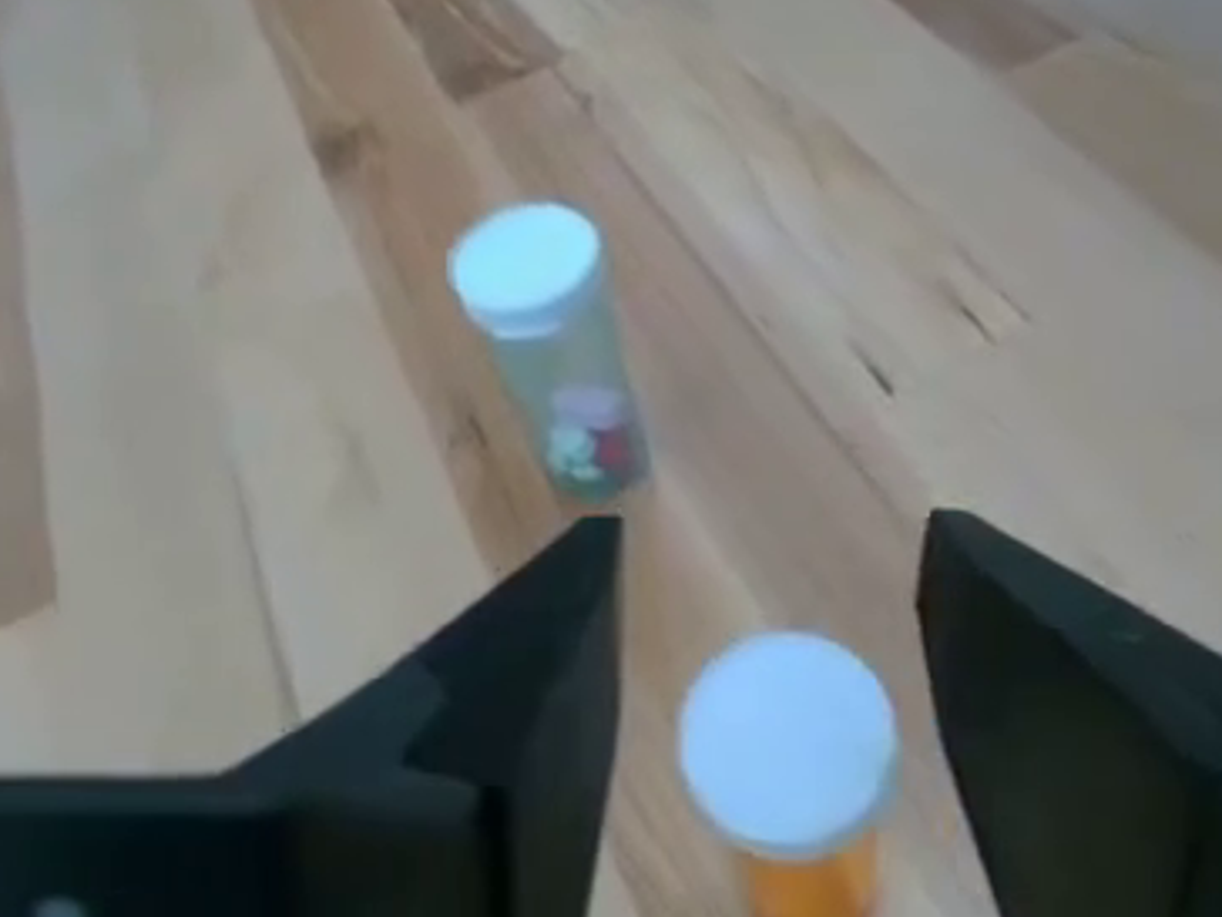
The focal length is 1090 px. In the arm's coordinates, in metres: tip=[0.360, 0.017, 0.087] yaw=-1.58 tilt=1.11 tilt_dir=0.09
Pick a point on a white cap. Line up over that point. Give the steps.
White cap: at (783, 727)
Going straight down, the gripper lands at: (817, 704)
Offset right in the picture ≈ -0.004 m
Offset up in the picture ≈ -0.002 m
Picture right, in the arm's axes = (cos(yaw), sin(yaw)) = (cos(-1.58), sin(-1.58)) = (-0.009, -1.000)
Picture up, in the arm's axes = (-sin(yaw), cos(yaw)) = (1.000, -0.009)
Move = offset right · picture right + offset up · picture up = -0.004 · (-0.009, -1.000) + (-0.002) · (1.000, -0.009) = (-0.002, 0.004) m
Goal = tip + move = (0.360, 0.017) + (-0.002, 0.004) = (0.358, 0.021) m
Distance to move = √((-0.002)² + 0.004²) = 0.004 m
Lined up to begin with (within 0.02 m)? 0.004 < 0.02, so yes
